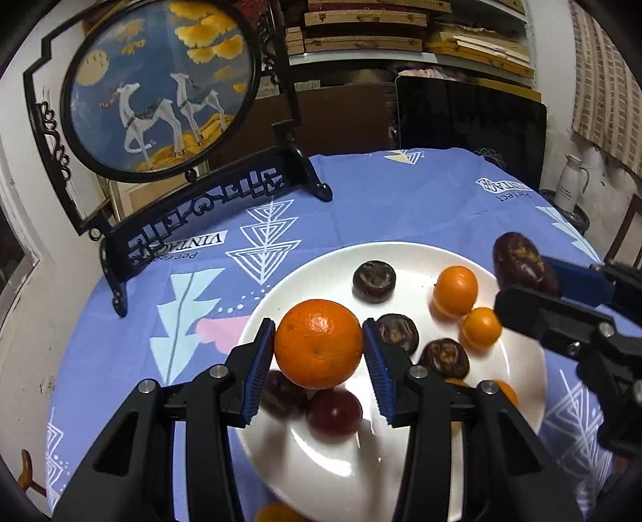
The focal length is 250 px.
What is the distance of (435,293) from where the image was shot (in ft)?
0.65

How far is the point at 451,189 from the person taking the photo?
0.38m

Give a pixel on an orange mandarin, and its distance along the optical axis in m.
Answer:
(318, 343), 0.103 m

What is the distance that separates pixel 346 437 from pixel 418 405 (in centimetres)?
11.6

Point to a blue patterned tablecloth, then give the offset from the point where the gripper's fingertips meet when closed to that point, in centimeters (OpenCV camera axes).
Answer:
(401, 201), offset (13.5, -13.5, 23.9)

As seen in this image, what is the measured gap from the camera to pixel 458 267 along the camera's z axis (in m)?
0.19

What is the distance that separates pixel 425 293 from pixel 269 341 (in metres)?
0.18

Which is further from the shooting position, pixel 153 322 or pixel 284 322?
pixel 153 322

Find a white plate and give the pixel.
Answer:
(329, 462)

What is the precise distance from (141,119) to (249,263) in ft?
0.86

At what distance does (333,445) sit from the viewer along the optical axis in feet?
0.47

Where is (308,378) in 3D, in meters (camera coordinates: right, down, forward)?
(-0.004, 0.051, 0.102)

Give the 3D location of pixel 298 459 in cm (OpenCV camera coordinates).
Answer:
(-1.3, 13.6, 13.2)

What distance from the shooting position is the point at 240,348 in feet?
0.31

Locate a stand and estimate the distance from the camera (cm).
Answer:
(160, 88), 22.0 cm

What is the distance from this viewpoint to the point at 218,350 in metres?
0.22

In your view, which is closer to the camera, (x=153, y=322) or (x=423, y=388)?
(x=423, y=388)

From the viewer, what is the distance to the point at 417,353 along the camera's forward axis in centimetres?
18.7

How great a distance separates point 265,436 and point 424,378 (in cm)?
12.9

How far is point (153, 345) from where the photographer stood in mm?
229

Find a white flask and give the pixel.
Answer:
[572,183]

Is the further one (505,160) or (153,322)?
(505,160)
